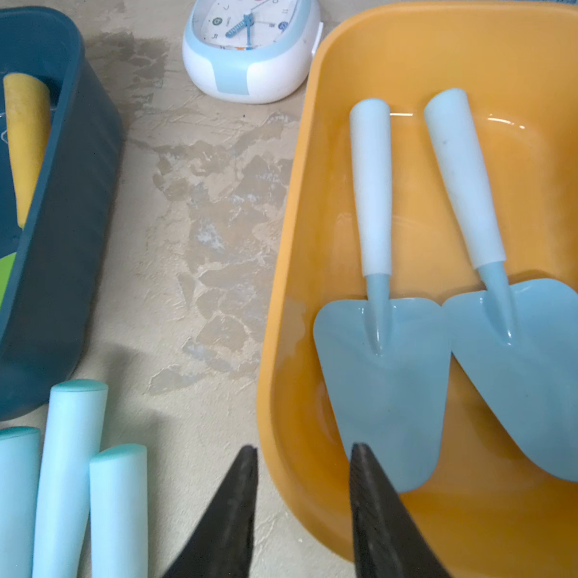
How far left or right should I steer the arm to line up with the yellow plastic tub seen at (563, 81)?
right: 150 millimeters
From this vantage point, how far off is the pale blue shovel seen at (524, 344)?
about 166 millimeters
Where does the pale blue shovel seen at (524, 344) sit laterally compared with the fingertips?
right: 112 millimeters
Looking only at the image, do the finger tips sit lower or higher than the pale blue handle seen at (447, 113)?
lower
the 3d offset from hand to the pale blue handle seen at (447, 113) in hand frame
right: 86 millimeters, up: 87 millimeters and forward: 158 millimeters
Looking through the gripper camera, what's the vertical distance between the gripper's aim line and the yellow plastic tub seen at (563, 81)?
up: 103 millimeters
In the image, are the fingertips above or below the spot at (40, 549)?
above
